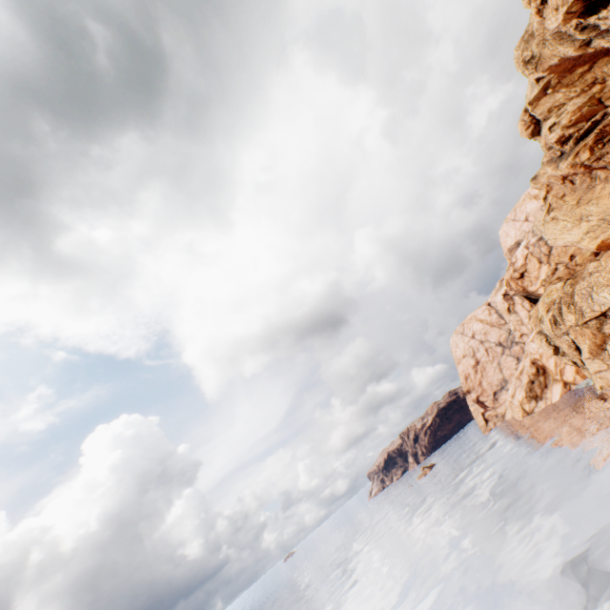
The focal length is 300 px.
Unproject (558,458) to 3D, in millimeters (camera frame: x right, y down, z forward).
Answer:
(29972, 18232, 36125)

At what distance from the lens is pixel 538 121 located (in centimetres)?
3972

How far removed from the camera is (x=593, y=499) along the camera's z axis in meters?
24.5

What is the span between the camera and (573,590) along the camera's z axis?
60.7 feet

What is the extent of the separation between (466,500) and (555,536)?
27048mm

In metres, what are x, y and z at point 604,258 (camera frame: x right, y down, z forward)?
(45.85, -7.07, 46.66)

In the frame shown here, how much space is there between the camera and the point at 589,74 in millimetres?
31156

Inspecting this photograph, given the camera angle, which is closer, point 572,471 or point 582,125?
point 572,471

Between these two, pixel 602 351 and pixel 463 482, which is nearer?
pixel 602 351

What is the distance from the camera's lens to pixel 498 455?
56.8 m

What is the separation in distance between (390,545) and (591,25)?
76541mm

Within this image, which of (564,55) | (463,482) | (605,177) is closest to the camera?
(564,55)

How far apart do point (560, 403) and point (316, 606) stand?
199 feet

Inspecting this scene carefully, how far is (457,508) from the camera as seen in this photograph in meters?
47.9

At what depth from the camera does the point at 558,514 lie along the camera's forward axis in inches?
1041

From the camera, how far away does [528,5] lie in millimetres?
26219

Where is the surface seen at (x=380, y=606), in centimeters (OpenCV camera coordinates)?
(930, 3703, 3744)

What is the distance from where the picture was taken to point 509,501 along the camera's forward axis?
3594 cm

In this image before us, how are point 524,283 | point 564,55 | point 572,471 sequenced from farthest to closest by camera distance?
point 524,283 > point 572,471 > point 564,55

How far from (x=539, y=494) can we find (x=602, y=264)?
36.3m

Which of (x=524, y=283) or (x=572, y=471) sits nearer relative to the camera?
(x=572, y=471)

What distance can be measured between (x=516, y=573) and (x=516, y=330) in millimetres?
66975

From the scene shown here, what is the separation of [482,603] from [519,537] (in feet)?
24.2
